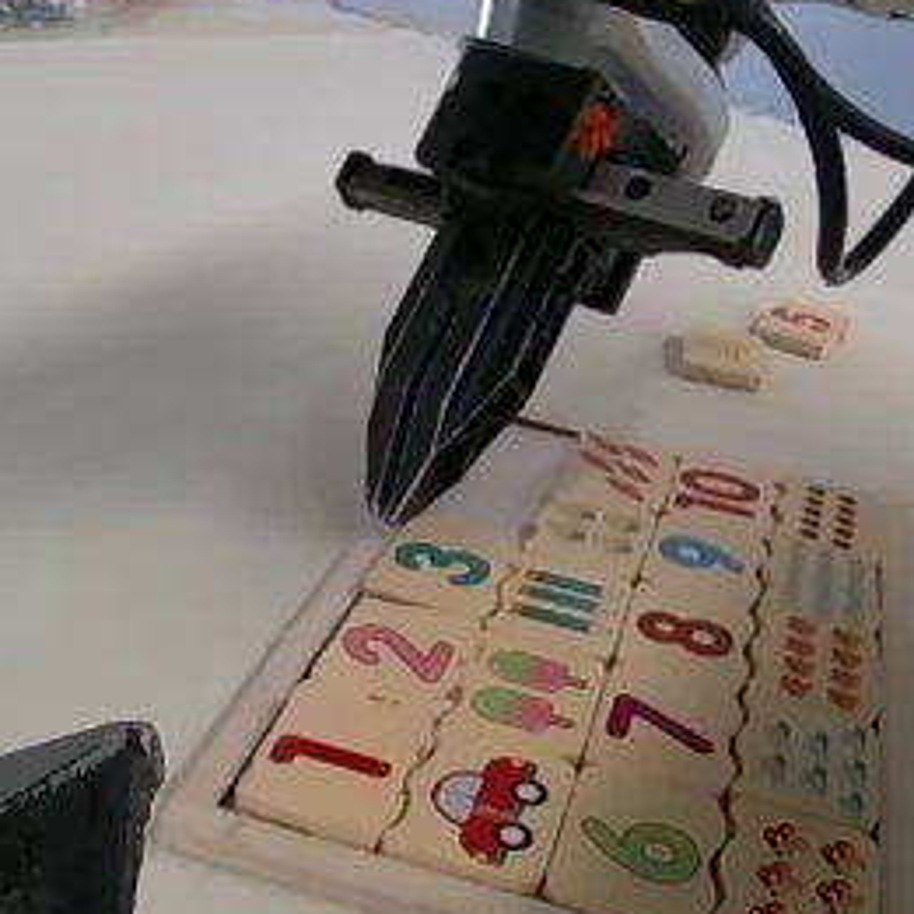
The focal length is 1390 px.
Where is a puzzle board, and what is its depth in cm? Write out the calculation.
Location: (583, 723)
Edge pixels: (301, 610), (913, 789)
Apparent size = √((913 - 301)² + (789 - 610)²) = 638 px
True size ≈ 13.4 cm
Depth = focal length × true size / apparent size = 1390 × 13.4 / 638 = 29.2 cm
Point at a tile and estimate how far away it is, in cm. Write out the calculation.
Location: (639, 845)
Edge pixels: (565, 829), (713, 873)
Apparent size = √((713 - 565)² + (873 - 829)²) = 154 px
True size ≈ 2.8 cm
Depth = focal length × true size / apparent size = 1390 × 2.8 / 154 = 25.3 cm
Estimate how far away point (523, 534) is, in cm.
34.3
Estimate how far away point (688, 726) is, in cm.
28.8
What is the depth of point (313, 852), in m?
0.245
